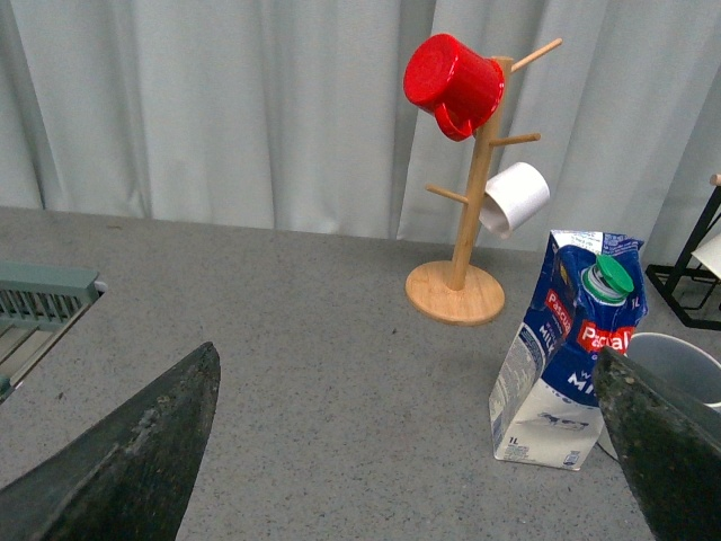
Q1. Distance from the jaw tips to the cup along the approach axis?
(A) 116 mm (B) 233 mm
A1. B

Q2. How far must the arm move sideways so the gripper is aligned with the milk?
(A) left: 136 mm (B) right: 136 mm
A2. B

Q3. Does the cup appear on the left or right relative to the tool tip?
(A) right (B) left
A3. A

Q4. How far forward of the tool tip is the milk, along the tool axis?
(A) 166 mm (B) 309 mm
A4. A

